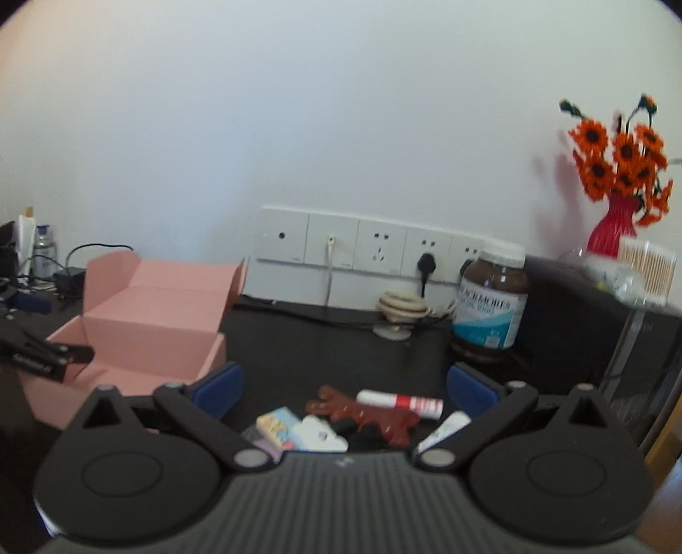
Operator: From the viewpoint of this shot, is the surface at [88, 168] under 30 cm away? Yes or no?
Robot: No
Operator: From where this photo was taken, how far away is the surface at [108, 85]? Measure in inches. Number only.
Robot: 17.2
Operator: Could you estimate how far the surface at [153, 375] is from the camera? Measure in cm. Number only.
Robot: 28.0
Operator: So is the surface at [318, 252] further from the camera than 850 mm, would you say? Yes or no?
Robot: No
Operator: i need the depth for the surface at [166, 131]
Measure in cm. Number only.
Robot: 48.1
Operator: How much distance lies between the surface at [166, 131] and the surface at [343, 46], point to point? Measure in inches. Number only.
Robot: 14.4
